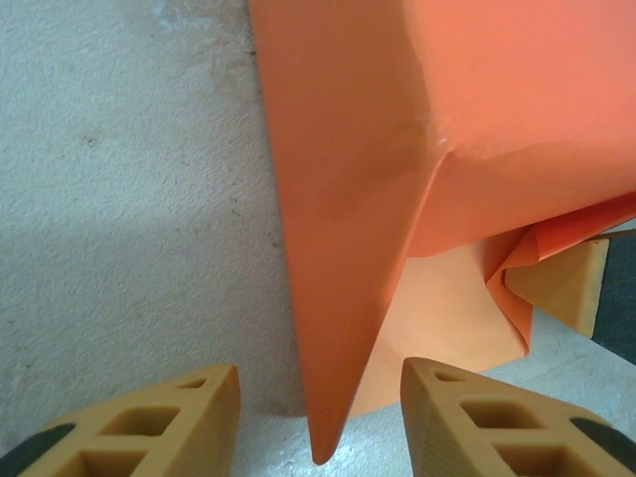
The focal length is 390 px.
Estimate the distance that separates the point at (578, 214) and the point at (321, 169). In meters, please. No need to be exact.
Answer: 0.11 m
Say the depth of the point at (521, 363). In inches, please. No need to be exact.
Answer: 7 in
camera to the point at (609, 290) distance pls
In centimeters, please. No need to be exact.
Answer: 13 cm
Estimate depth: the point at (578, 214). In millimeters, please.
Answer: 140 mm
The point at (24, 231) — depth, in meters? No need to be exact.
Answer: 0.09 m
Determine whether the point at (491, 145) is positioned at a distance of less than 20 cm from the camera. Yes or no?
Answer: yes
